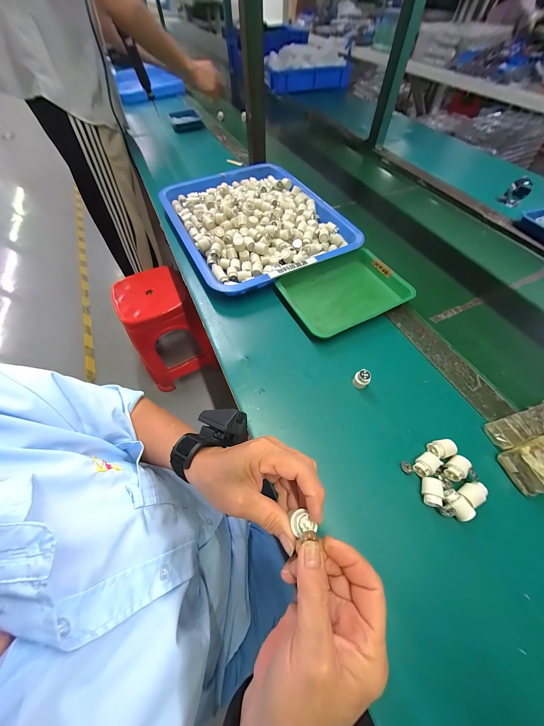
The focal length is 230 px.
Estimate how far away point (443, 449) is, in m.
0.28
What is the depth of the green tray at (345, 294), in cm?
43.6
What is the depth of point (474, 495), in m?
0.26
